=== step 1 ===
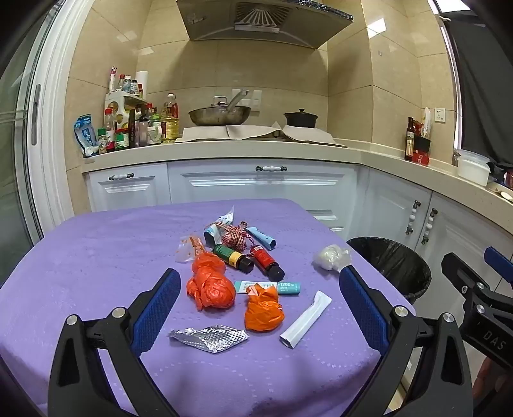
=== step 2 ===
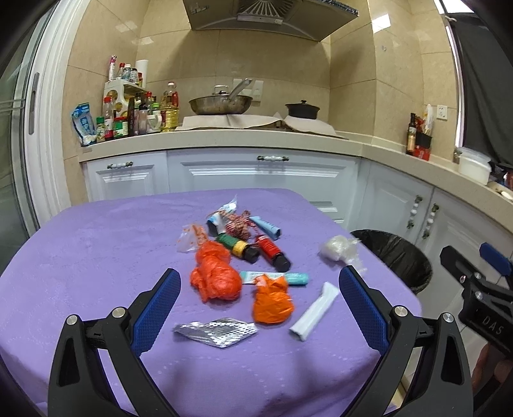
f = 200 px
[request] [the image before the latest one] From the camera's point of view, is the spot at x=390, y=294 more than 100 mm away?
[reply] Yes.
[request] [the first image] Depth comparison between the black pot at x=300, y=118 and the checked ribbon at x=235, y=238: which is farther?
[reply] The black pot.
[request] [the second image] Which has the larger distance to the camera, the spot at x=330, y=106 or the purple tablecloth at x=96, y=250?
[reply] The spot at x=330, y=106.
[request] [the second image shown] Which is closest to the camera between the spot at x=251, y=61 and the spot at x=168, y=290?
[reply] The spot at x=168, y=290.
